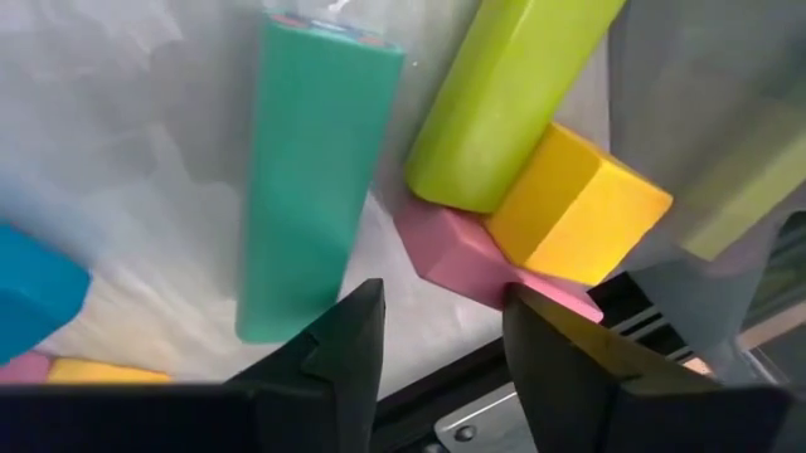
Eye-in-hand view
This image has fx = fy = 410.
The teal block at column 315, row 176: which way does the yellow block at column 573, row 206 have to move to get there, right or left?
left
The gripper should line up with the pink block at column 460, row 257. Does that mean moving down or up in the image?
up
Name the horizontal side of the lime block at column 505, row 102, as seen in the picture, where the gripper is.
left
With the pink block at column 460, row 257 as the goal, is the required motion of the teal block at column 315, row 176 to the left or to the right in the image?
right
